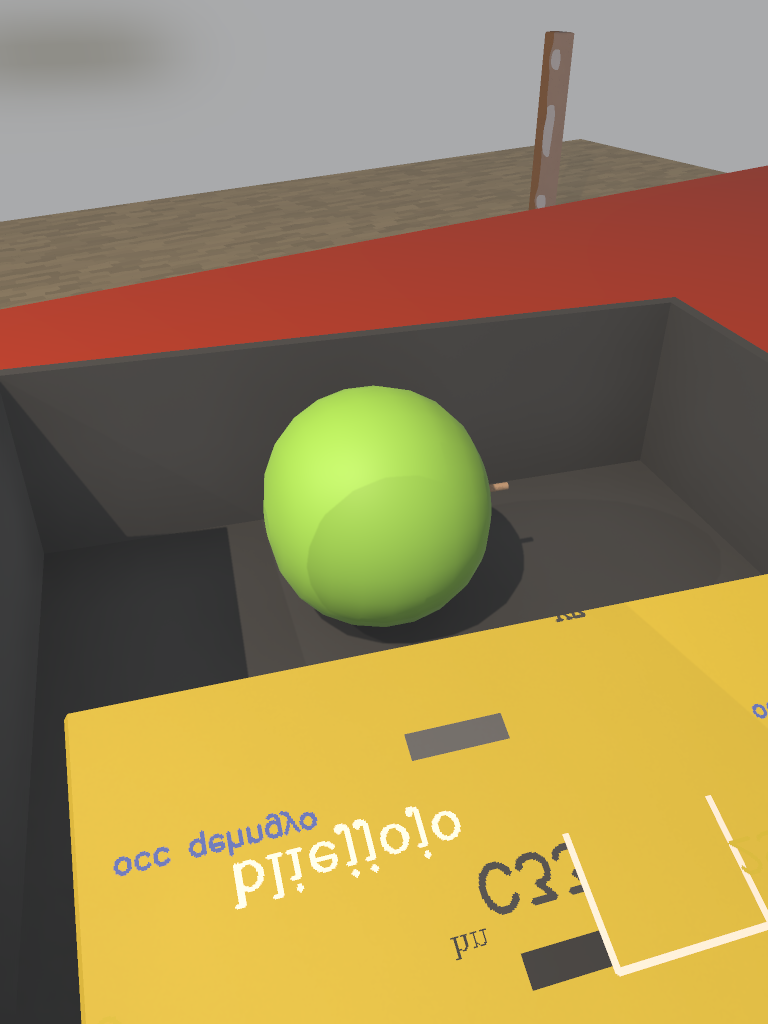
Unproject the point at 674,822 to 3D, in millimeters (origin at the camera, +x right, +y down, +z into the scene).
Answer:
(56, 59, 164)

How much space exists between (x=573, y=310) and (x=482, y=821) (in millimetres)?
224

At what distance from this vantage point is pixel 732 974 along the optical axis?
0.149m

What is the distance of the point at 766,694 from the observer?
0.183 m

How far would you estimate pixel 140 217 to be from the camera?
161.14 inches

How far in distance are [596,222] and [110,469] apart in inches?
20.94

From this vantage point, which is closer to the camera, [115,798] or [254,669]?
[115,798]

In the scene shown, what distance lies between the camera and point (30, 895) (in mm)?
205

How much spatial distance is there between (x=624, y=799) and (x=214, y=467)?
203 millimetres

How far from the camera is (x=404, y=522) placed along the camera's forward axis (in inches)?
9.43

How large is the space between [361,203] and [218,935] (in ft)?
14.713

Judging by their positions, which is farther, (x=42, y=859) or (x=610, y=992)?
(x=42, y=859)

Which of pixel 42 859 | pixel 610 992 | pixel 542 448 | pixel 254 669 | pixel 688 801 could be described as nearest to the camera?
pixel 610 992

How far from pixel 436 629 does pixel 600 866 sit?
5.19 inches

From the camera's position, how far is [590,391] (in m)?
0.350

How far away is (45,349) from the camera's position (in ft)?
1.591

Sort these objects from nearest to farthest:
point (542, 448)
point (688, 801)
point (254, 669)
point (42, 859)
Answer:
point (688, 801) < point (42, 859) < point (254, 669) < point (542, 448)

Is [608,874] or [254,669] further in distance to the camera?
[254,669]

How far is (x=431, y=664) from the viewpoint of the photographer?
0.179m

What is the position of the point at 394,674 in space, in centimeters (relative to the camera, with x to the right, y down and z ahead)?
(0.2, 3.4, 17.7)

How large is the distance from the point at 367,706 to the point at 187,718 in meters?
0.035

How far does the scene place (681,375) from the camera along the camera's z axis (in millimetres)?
339

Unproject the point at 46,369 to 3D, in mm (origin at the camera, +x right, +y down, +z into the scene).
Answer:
(-112, -47, 284)
